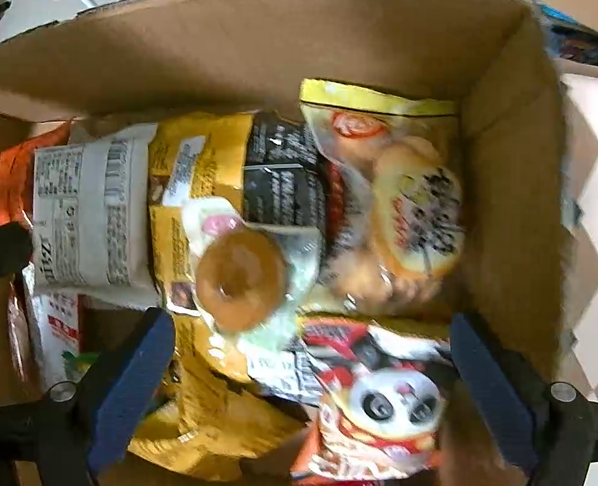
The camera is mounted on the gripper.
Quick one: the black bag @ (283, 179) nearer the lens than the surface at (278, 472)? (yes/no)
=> yes
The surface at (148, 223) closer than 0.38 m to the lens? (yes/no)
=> yes
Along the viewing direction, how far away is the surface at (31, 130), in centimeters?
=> 23.0 cm
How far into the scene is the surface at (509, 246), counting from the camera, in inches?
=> 4.9 in
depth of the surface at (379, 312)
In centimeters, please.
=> 15.1 cm
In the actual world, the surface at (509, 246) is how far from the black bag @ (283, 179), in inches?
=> 3.8 in
